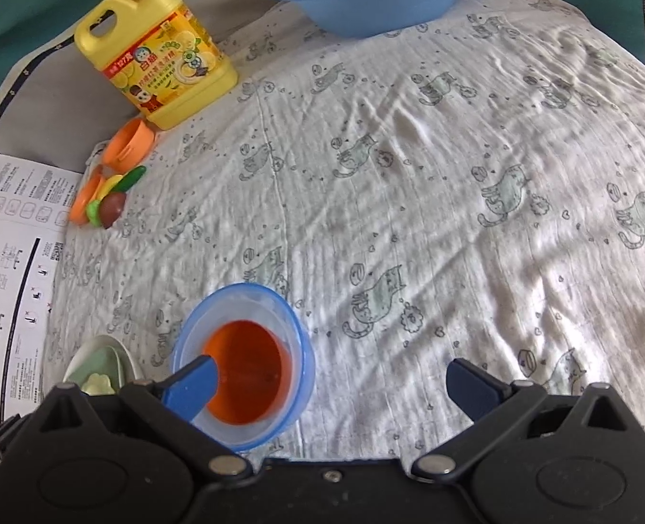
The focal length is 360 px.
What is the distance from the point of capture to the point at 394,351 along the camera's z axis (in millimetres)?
208

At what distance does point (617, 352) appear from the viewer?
0.146 meters

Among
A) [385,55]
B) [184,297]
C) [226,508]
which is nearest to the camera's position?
[226,508]

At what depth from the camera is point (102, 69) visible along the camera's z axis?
0.364 meters

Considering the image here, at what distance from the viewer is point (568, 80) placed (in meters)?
0.231

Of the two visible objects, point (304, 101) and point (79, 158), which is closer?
point (304, 101)

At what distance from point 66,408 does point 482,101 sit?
1.077ft

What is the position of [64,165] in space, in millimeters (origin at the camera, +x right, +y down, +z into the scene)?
(-611, -233, 656)

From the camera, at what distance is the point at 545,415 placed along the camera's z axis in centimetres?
7.0

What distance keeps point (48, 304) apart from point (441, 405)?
24.97 inches

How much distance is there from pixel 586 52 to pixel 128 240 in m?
0.562

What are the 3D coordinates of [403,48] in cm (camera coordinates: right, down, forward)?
(8.8, -23.5, 33.3)

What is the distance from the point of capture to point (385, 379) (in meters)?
0.202

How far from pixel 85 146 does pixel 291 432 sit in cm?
75.0

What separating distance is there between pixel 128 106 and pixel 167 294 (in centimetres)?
48.7

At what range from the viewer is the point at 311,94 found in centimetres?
35.8

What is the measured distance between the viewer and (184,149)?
0.427 metres

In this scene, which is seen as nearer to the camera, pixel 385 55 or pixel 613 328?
pixel 613 328

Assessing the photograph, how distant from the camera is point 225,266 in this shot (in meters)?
0.299

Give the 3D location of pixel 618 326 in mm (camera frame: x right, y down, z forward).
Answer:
(171, 36, 151)

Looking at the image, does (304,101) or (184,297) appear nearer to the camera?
(184,297)

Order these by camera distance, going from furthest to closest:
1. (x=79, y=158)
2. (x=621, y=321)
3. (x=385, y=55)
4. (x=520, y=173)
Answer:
(x=79, y=158)
(x=385, y=55)
(x=520, y=173)
(x=621, y=321)

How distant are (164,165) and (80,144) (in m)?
0.392
